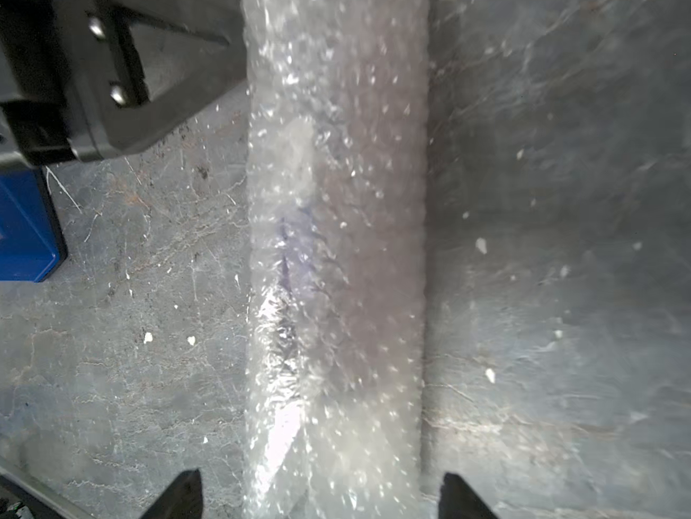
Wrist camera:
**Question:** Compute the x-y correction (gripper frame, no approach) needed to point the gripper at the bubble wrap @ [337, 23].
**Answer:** 0.3 centimetres right and 10.9 centimetres up.

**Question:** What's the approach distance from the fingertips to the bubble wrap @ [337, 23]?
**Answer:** ~9.1 centimetres.

